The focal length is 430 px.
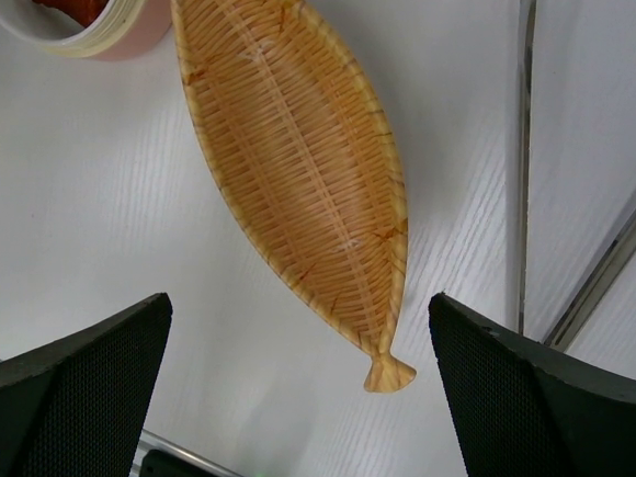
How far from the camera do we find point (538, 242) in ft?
0.841

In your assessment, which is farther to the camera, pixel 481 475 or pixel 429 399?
pixel 429 399

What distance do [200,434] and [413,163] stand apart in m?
0.281

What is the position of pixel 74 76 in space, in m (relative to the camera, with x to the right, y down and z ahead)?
(-0.172, -0.114, 0.297)

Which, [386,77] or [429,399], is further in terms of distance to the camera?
[429,399]

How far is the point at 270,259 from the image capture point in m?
0.262

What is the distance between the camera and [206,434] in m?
0.356

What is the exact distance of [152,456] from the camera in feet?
1.215

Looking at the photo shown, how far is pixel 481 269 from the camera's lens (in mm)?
268

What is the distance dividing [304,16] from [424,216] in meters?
0.133

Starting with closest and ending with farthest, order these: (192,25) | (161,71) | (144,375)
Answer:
(144,375)
(192,25)
(161,71)

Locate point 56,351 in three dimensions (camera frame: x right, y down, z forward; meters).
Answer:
(-0.058, 0.025, 0.093)

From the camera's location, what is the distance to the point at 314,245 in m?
0.273

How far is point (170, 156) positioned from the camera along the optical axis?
0.970 ft

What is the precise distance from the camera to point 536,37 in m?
0.229

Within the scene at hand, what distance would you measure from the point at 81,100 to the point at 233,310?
0.609 ft

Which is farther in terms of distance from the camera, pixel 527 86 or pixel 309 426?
pixel 309 426

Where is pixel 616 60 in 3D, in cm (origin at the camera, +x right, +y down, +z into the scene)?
(15.4, -9.2, 22.4)

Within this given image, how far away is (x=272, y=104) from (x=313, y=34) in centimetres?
5.1

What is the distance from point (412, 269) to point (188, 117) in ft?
0.587

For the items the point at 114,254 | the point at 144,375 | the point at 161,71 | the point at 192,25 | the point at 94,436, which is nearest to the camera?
the point at 94,436

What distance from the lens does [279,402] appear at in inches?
13.00

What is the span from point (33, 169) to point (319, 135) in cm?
23.1
